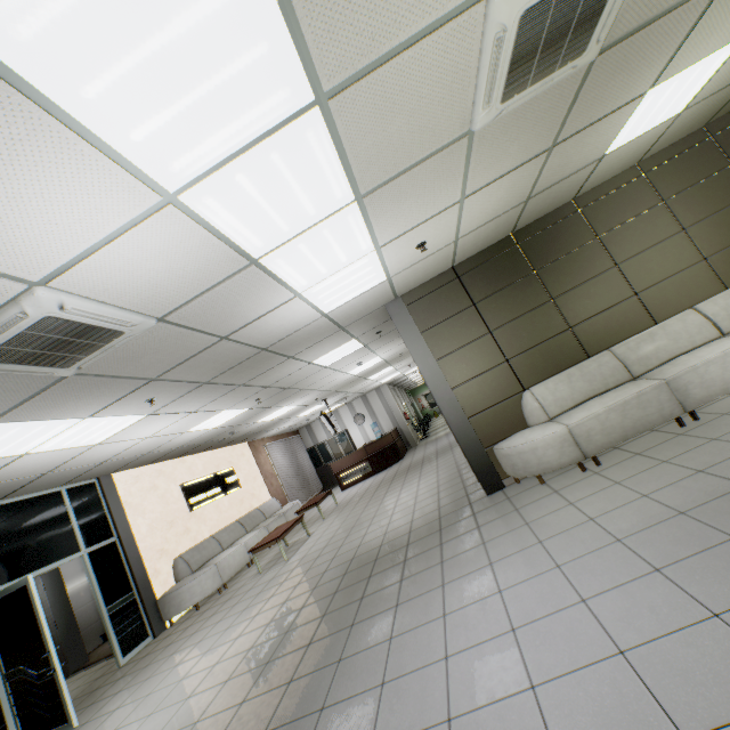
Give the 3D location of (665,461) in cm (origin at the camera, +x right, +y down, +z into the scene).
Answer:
(303, 97, 368)

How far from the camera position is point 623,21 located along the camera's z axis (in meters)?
2.50

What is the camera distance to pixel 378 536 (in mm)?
6102

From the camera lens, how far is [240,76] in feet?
5.45

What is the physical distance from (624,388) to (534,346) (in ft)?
4.10

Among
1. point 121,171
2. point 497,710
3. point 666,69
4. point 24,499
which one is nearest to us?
point 121,171

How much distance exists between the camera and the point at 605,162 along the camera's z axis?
4.74 metres

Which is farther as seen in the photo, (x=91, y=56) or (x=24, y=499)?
(x=24, y=499)

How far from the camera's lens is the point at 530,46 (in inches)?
88.0

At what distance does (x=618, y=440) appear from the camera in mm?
4344

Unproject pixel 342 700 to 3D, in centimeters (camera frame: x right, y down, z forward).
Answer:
(-16, 241, 262)

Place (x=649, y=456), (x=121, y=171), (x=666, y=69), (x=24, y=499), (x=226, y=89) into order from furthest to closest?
(x=24, y=499), (x=649, y=456), (x=666, y=69), (x=121, y=171), (x=226, y=89)

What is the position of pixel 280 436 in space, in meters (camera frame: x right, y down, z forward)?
(-3.77, 3.16, 16.20)

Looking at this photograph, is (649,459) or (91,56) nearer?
(91,56)

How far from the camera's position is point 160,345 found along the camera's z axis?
11.8 feet

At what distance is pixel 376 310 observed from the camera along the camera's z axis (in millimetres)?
5996

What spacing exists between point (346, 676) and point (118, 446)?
5276 millimetres

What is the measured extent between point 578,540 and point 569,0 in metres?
3.75

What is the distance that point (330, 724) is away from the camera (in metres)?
2.45

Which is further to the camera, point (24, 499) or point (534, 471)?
point (24, 499)

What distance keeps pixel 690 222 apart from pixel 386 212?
485 cm

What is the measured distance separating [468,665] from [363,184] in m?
3.42

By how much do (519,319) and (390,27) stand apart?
443cm
